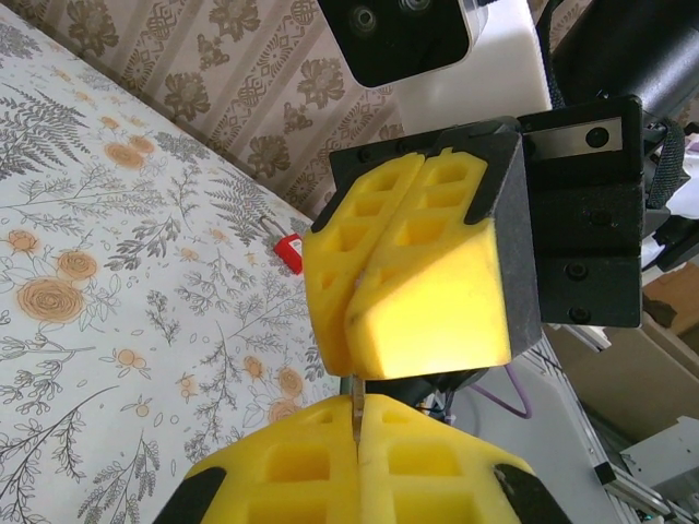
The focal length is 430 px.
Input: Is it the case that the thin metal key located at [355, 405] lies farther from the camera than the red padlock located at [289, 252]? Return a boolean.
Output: False
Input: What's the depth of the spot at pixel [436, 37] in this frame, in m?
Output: Approximately 0.128 m.
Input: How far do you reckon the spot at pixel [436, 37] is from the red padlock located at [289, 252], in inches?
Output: Around 16.0 in, point to point.
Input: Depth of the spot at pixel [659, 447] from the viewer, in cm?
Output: Close to 304.4 cm.
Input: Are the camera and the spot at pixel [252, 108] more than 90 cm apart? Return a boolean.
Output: False
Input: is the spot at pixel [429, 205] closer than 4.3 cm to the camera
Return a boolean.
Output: False
